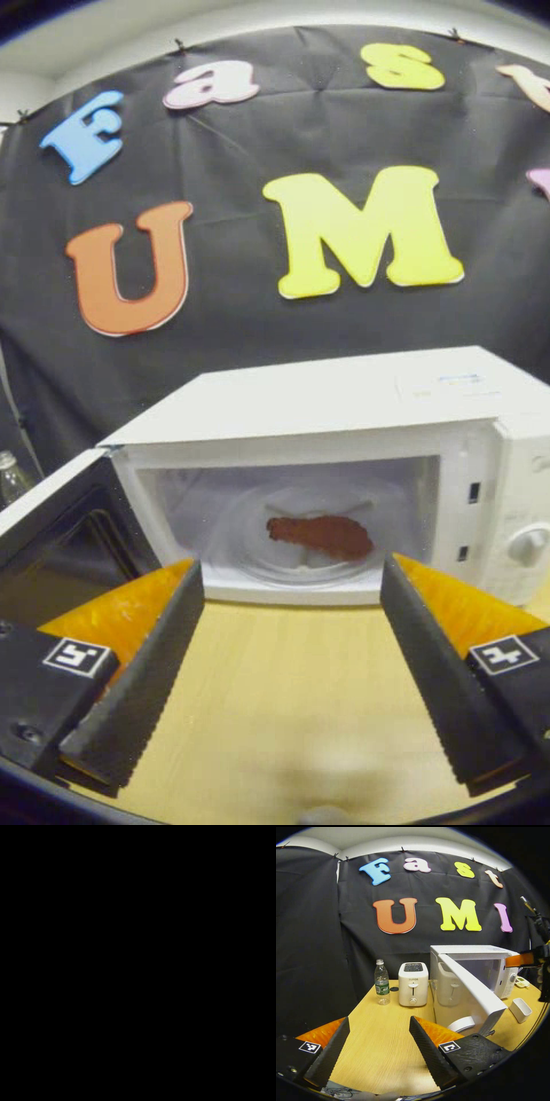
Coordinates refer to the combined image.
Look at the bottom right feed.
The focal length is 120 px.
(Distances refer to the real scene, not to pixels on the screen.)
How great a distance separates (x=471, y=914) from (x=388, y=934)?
2.192 feet

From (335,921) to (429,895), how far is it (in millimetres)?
687

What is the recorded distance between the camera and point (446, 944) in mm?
846

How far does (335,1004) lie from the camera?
2.168ft

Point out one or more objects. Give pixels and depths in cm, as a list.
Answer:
- tabletop (383,1055): 22.6 cm

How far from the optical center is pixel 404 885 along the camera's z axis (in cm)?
72.2

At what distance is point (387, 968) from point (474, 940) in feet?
2.316

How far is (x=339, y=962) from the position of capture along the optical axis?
68.8cm

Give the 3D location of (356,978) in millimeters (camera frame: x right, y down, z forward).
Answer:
(-409, 118, 820)

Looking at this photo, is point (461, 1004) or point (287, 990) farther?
point (287, 990)

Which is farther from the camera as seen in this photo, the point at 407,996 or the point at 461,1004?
the point at 407,996

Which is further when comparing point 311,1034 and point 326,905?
point 326,905

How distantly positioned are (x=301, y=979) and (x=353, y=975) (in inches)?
15.26

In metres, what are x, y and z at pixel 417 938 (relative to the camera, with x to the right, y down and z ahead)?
(0.041, -0.199, 0.823)

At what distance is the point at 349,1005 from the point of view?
2.522 feet

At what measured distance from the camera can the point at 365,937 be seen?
750mm

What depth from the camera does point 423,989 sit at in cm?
46.5

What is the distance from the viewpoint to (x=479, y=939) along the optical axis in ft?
2.770
